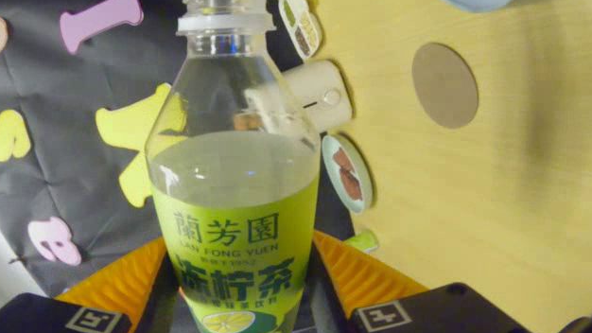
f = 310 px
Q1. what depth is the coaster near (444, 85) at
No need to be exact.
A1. Approx. 12 inches.

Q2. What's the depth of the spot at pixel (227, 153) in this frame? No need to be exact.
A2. Approx. 3 inches.

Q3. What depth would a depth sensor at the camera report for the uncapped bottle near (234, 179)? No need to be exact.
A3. Approx. 3 inches.

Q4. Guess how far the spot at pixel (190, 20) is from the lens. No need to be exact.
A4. Approx. 3 inches.

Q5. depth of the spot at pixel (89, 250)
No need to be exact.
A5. Approx. 34 inches.

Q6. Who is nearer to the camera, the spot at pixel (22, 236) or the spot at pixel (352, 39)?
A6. The spot at pixel (352, 39).

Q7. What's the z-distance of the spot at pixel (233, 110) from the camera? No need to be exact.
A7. Approx. 3 inches.

